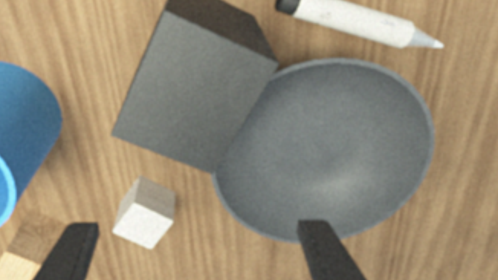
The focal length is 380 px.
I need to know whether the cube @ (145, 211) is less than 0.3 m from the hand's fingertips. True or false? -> True.
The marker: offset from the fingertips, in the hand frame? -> 0.091 m right, then 0.030 m up, then 0.135 m forward.
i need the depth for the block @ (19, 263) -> 0.275 m.
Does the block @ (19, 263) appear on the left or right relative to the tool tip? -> Left.
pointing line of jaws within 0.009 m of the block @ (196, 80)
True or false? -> False.
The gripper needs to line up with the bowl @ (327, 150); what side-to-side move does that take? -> 0.096 m right.
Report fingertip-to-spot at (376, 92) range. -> 0.183 m.
